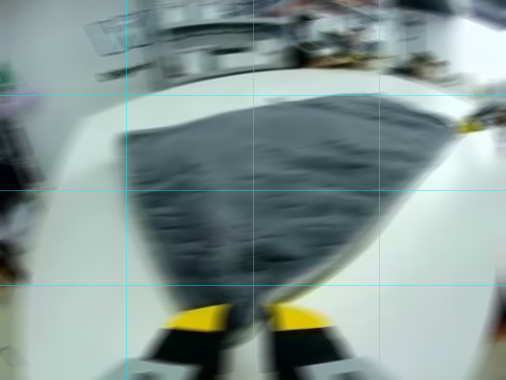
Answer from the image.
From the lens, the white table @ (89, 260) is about 6.0 in away.
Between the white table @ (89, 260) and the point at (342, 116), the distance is 16.7 in.
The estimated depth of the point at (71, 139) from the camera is 74.2 in.
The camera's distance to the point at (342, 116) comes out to 15.0 in.
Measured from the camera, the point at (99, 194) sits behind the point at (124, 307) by 4.7 in.
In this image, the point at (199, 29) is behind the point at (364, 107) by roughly 70.8 in.
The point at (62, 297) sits 4.7 in from the camera.
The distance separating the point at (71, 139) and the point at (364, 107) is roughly 104.9 in.
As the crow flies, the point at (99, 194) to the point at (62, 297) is 5.9 in.
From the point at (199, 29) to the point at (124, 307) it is 118.3 in.
